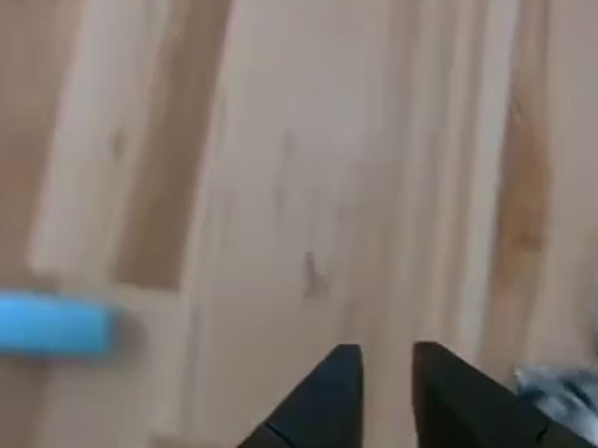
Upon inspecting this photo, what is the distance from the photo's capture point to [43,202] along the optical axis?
0.185 m

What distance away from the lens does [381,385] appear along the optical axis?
173 mm

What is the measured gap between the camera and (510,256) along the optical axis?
0.180 meters

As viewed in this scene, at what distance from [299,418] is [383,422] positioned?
0.106 m

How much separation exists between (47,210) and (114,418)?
0.205ft

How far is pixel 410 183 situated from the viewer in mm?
185

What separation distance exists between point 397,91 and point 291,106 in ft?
0.107

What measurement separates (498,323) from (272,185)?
7.8 centimetres

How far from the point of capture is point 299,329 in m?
0.177

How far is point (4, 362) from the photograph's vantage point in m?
0.176

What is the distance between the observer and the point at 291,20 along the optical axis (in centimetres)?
19.6

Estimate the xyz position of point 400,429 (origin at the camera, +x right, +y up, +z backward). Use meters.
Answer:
(0.029, -0.058, -0.171)

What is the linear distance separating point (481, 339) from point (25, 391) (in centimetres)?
12.9

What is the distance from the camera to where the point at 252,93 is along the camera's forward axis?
192 millimetres

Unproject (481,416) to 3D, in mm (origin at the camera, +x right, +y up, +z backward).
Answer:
(22, -24, -74)

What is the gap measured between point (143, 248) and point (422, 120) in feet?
0.298

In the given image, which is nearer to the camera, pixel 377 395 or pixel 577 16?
pixel 377 395

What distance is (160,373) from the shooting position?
6.89 inches

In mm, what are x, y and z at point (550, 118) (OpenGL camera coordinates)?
(77, 32, -189)

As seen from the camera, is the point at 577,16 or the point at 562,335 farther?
the point at 577,16

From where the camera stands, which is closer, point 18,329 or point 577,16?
point 18,329
